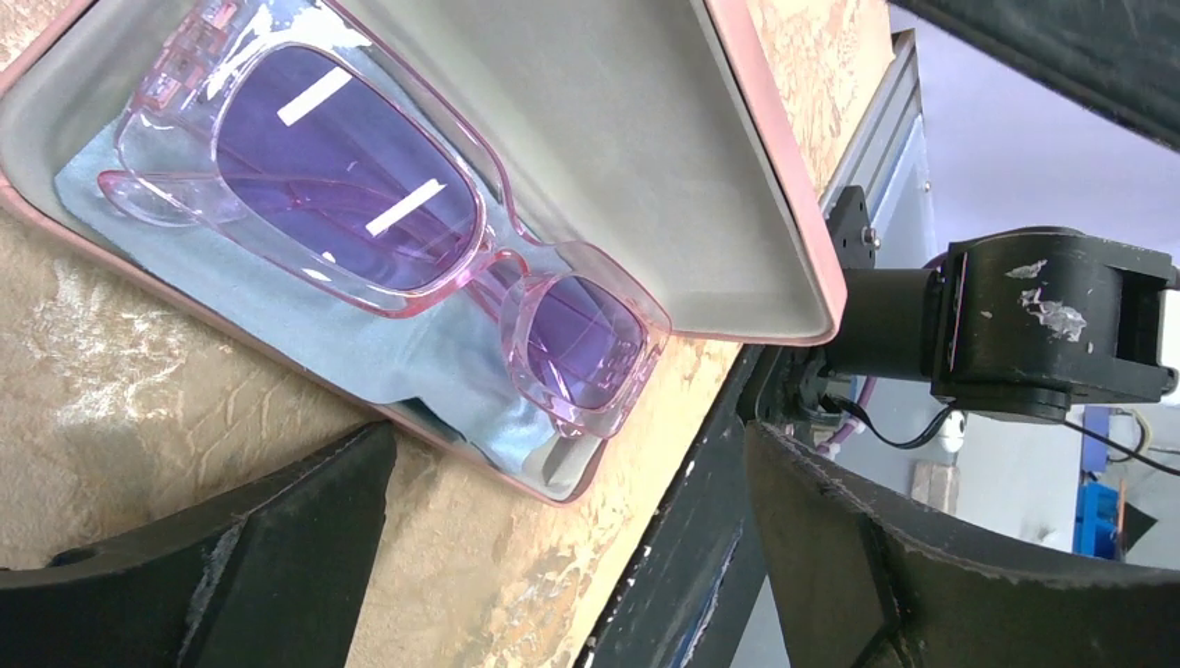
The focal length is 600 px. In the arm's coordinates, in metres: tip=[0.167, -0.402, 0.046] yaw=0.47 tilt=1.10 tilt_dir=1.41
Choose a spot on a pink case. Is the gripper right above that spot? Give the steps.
Pink case: pixel (772, 132)
Where the gripper would land: (470, 418)
Gap right in the image: about 0.010 m
Gap up in the image: about 0.068 m
Image right, in the arm's axes = (cos(yaw), sin(yaw)) = (cos(0.47), sin(0.47)) = (0.892, 0.453)
Image up, in the arm's axes = (-sin(yaw), cos(yaw)) = (-0.453, 0.892)
Move = gap right * image right + gap up * image up = 0.010 * (0.892, 0.453) + 0.068 * (-0.453, 0.892) = (-0.022, 0.065) m
Target = tip + move = (0.167, -0.402) + (-0.022, 0.065) = (0.145, -0.337) m
Length of the move = sqrt((-0.022)^2 + 0.065^2) = 0.069 m
Lined up (within 0.02 m)? 0.069 >= 0.02, so no
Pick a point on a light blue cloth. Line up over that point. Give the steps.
Light blue cloth: pixel (427, 358)
Where the gripper would land: (470, 418)
Gap right in the image: about -0.031 m
Gap up in the image: about 0.020 m
Image right, in the arm's axes = (cos(yaw), sin(yaw)) = (cos(0.47), sin(0.47)) = (0.892, 0.453)
Image up, in the arm's axes = (-sin(yaw), cos(yaw)) = (-0.453, 0.892)
Move = gap right * image right + gap up * image up = -0.031 * (0.892, 0.453) + 0.020 * (-0.453, 0.892) = (-0.037, 0.004) m
Target = tip + move = (0.167, -0.402) + (-0.037, 0.004) = (0.130, -0.398) m
Length of the move = sqrt((-0.037)^2 + 0.004^2) = 0.037 m
Already lined up (within 0.02 m)? 0.037 >= 0.02, so no
